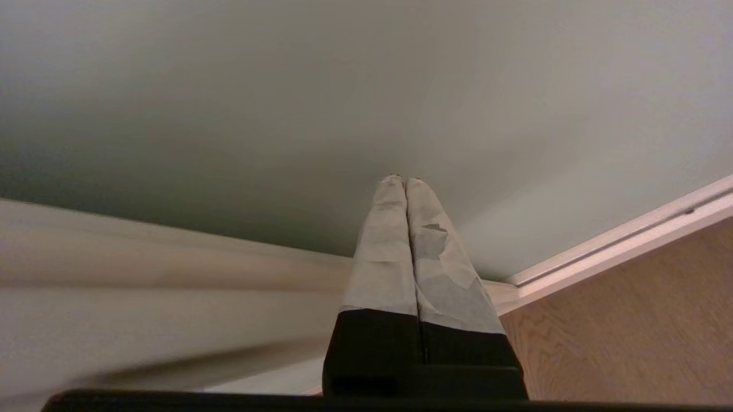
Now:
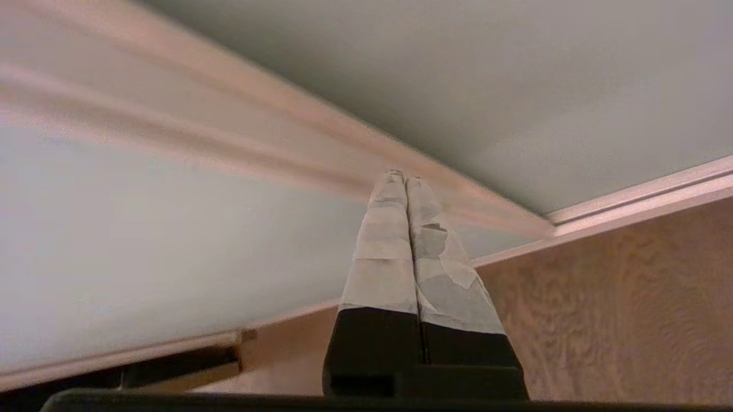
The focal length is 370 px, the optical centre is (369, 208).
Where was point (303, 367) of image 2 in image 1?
out of view
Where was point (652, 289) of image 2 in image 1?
[557, 365]
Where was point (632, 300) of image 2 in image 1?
[543, 378]
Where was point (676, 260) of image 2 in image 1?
[571, 334]
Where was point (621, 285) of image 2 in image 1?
[531, 364]
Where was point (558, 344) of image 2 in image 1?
out of view
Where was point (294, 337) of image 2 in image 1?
out of view
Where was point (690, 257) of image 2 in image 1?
[582, 331]
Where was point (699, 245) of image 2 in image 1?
[586, 318]
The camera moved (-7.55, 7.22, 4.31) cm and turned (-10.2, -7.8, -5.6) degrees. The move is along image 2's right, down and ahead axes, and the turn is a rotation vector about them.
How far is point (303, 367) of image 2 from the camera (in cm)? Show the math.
In image 1: out of view, so can't triangulate
Depth ≈ 103.2 cm
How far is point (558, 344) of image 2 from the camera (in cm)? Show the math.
In image 1: out of view, so can't triangulate
Depth ≈ 72.4 cm
